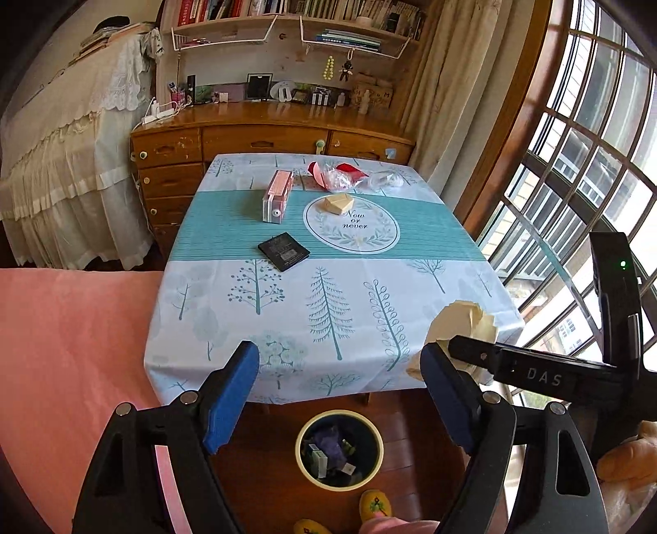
Estimate depth: point 439,210. Answer in inches. A rough figure will do. Just the number.
25

Quick one: depth of point 364,114? Answer in inches. A rough figure will do. Just the number.
42

How much more depth does point 441,431 have than point 389,384? Answer in inches. A rough figure will do. Just the number.
17

How far into the scene is point 391,459, counting from the camera? Answer in inches. A rough figure will do. Just the number.
30

Using depth, how far is point 389,384 from point 175,251? Answer in inches. A rough figure will do. Just the number.
18

